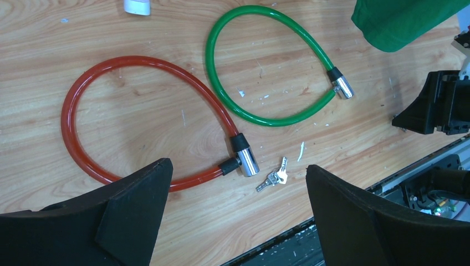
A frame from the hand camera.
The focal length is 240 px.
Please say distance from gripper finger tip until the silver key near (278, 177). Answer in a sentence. The gap between the jaw tips and the silver key near (278, 177) is about 230 millimeters.
